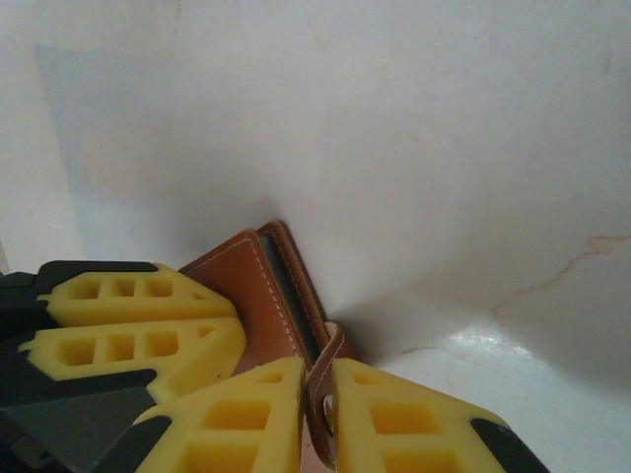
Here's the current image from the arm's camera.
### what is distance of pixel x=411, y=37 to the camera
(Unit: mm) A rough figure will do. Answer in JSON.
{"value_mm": 96}

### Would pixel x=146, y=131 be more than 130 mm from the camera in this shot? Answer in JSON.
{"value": true}

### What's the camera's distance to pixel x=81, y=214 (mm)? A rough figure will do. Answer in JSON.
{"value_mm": 294}

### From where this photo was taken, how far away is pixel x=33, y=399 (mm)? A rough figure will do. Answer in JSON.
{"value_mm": 99}

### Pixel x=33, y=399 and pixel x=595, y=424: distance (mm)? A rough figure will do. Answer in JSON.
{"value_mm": 139}

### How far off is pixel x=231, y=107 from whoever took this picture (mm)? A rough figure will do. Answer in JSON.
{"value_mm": 148}

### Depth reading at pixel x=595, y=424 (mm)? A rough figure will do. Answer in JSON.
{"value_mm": 90}

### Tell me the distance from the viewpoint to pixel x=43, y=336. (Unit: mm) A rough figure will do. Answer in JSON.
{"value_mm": 116}

